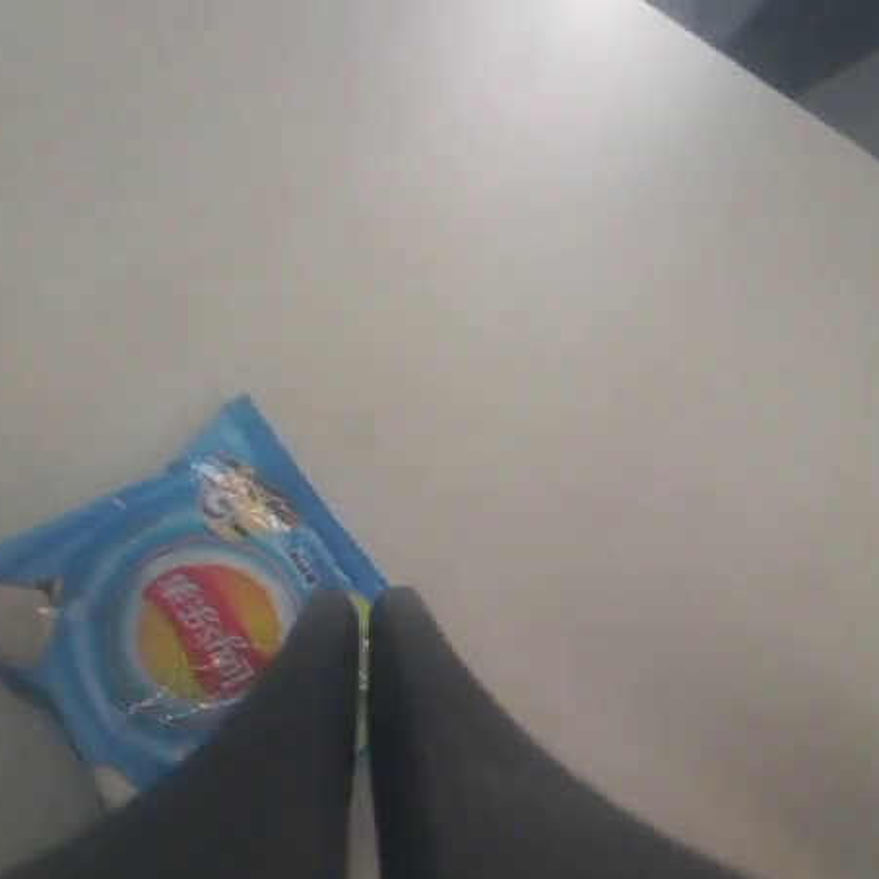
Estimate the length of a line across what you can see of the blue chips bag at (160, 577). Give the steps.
Physical size ≈ 11.5 cm
Edge pixels: (16, 686), (300, 473)
Size in pixels = √((300 - 16)² + (686 - 473)²) = 355 px
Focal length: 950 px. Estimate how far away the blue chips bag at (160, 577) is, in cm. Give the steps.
Depth = focal length · physical size / size in pixels = 950 · 11.5 / 355 = 30.8 cm
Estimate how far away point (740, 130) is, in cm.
57.1
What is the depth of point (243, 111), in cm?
46.4
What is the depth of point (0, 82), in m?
0.43
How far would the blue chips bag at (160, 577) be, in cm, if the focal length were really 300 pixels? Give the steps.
Depth = focal length · physical size / size in pixels = 300 · 11.5 / 355 = 9.7 cm
